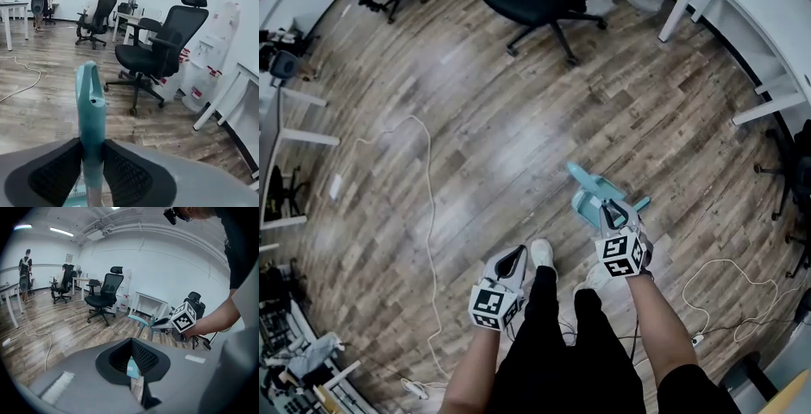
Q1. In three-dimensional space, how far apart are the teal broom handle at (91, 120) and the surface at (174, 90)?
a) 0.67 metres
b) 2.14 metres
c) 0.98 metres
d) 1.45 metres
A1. d)

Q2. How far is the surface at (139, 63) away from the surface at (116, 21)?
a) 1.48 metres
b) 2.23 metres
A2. b)

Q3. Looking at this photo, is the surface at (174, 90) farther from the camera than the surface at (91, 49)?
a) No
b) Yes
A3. a)

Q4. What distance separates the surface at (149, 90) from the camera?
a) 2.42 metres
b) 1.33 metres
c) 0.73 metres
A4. b)

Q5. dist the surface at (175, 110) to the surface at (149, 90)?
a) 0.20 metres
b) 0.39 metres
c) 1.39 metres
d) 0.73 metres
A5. b)

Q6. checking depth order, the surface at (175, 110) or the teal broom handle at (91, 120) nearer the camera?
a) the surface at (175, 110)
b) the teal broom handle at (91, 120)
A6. b)

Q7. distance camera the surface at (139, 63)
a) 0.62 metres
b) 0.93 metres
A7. b)

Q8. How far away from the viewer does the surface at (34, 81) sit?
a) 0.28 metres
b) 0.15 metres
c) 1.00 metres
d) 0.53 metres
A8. c)

